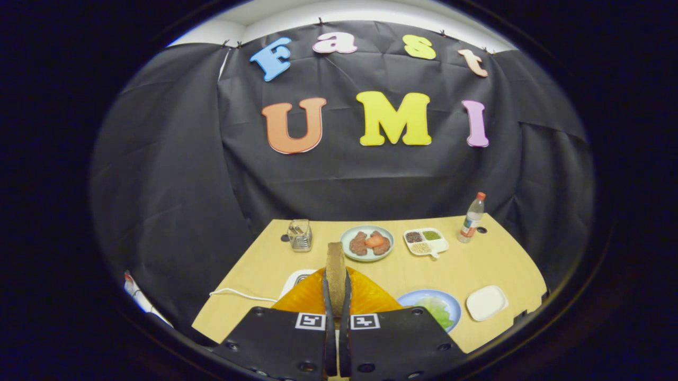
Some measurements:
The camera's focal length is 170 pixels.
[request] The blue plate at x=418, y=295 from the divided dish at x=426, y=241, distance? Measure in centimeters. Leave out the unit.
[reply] 27.7
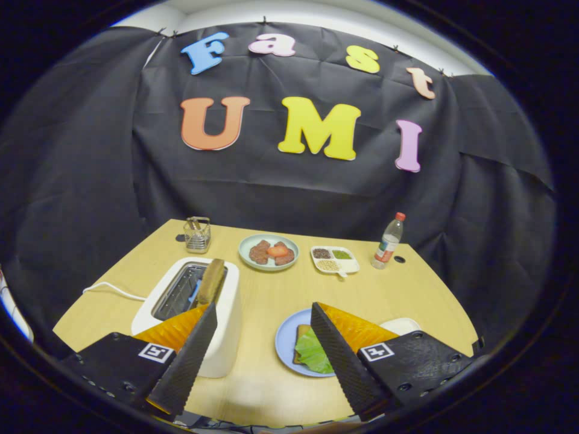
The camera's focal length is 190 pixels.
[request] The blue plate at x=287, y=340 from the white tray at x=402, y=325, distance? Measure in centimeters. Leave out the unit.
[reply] 30.4
